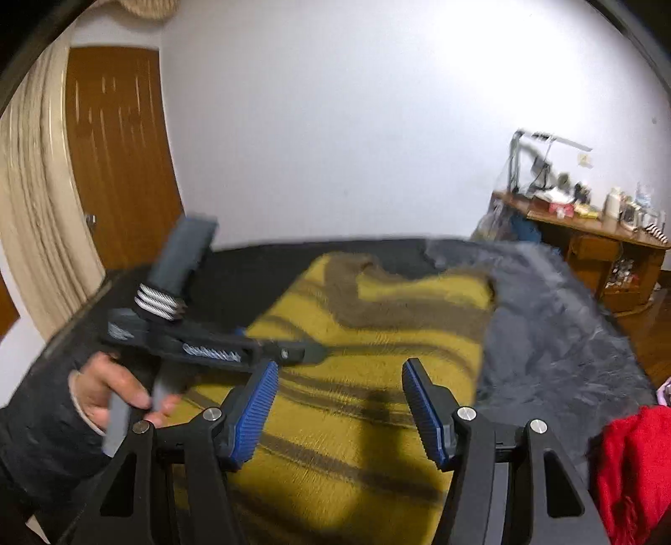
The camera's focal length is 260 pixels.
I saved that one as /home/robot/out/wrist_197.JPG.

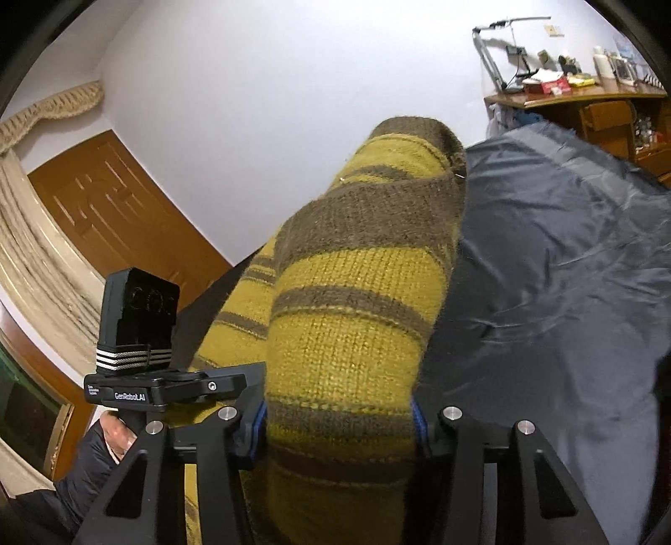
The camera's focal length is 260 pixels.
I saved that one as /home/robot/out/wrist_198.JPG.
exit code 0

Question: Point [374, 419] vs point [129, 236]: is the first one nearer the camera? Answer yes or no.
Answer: yes

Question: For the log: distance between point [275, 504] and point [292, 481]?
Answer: ~1.5 cm

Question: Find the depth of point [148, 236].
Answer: ~133.1 cm

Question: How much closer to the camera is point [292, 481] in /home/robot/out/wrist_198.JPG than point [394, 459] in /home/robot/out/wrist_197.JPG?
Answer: 4.1 cm

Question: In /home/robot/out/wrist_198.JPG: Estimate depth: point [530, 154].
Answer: ~21.7 cm

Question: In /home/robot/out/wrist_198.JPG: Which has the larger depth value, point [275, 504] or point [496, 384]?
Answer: point [496, 384]

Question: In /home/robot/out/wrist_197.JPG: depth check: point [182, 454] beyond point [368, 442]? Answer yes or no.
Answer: no

